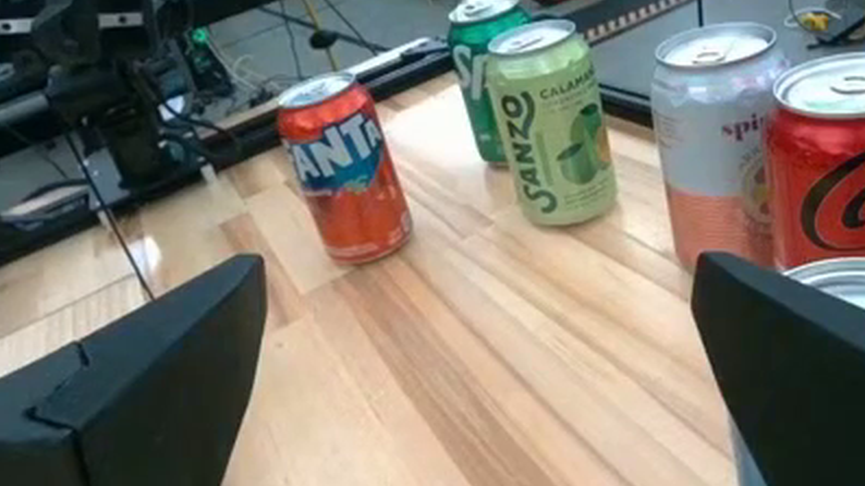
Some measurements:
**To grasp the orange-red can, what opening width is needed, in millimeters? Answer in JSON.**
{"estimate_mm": 61}

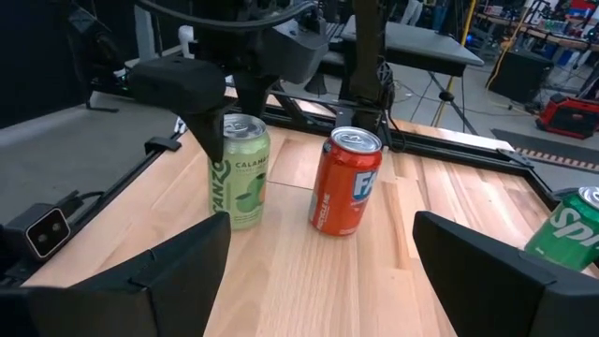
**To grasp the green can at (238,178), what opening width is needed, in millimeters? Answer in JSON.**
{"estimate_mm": 58}

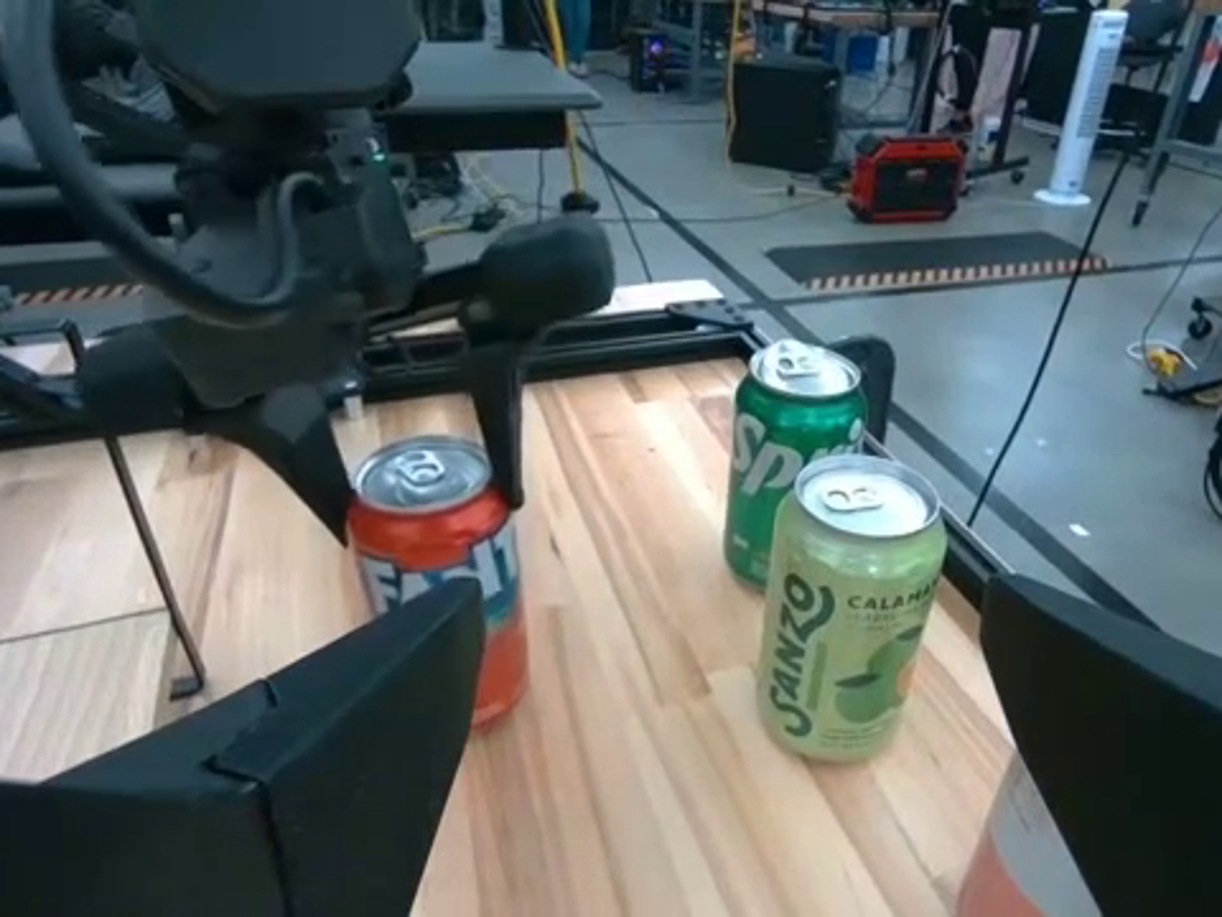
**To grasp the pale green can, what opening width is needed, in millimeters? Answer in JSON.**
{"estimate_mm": 61}

